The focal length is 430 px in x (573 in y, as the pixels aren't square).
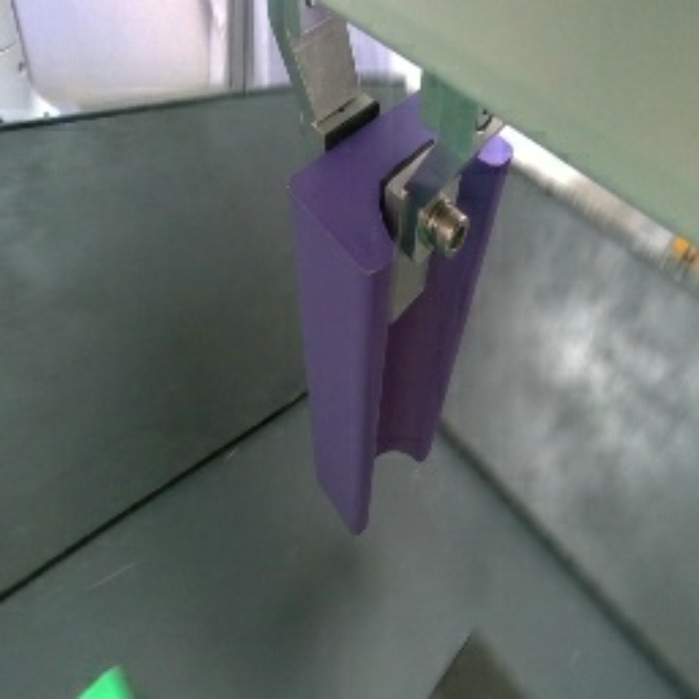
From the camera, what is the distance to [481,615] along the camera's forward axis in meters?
0.320

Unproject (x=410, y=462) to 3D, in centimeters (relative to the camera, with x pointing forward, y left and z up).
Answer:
(38.9, -6.3, -7.5)

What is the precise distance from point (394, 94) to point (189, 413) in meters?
0.342

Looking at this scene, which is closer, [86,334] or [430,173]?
[430,173]

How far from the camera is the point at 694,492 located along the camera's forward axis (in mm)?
327

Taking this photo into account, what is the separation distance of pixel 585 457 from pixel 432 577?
0.153 metres

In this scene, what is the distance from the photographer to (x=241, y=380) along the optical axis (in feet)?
1.198

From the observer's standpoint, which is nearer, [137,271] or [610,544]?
[137,271]

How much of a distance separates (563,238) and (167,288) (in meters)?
0.354

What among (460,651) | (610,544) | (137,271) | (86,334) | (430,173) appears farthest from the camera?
(610,544)

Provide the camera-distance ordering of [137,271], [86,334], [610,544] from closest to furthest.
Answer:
[86,334] → [137,271] → [610,544]

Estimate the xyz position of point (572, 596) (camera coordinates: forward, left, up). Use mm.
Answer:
(341, -186, -148)

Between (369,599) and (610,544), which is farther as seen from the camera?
(610,544)

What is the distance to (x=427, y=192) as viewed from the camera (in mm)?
108

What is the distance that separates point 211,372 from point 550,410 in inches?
11.55

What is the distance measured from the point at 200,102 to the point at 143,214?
0.089m

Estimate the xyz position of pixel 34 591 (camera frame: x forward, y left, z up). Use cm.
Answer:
(27.5, 20.0, -11.7)

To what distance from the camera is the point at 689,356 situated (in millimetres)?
346

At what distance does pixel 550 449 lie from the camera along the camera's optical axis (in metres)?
0.371

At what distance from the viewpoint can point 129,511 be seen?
31.5cm

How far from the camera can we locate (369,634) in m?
0.298

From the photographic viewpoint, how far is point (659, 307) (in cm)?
36.0

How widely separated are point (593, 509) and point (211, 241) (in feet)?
1.167
